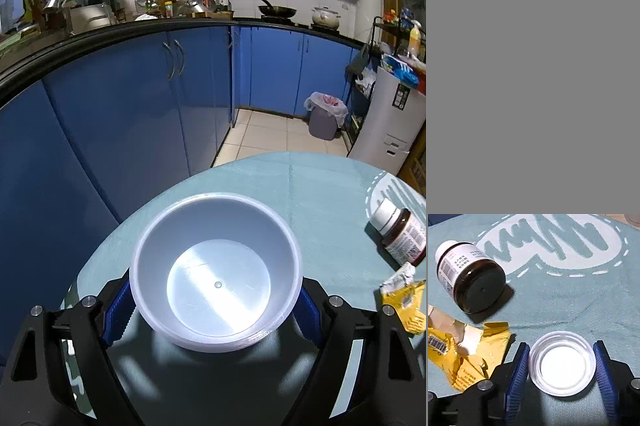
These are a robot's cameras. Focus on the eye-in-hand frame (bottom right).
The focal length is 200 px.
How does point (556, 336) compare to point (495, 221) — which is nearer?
point (556, 336)

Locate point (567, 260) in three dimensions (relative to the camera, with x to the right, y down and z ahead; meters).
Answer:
(0.029, -0.053, 0.172)

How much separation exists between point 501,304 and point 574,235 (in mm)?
99

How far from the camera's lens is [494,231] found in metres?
0.21

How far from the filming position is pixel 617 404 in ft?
0.23

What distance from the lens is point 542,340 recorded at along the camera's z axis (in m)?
0.13

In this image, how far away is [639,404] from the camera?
0.07 meters

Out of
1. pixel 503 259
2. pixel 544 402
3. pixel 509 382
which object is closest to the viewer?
pixel 509 382

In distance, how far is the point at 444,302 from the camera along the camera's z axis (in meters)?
0.17

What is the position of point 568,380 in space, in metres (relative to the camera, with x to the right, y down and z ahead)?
(0.020, 0.037, 0.119)

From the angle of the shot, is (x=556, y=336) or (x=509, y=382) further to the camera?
(x=556, y=336)

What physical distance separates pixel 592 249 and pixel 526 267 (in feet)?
0.21

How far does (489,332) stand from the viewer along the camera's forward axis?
0.473 feet

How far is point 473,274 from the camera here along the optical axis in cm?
12.9

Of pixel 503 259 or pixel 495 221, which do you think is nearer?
pixel 503 259

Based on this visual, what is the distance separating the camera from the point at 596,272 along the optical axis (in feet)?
0.53

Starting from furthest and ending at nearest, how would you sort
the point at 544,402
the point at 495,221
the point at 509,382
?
the point at 495,221, the point at 544,402, the point at 509,382

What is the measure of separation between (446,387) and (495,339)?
0.182 ft

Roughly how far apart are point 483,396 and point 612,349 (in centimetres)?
9.3

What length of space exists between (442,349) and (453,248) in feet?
0.25

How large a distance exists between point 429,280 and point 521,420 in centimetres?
16.1

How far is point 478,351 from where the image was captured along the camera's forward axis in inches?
5.41

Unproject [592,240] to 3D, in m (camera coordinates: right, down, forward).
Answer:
(0.056, -0.077, 0.179)
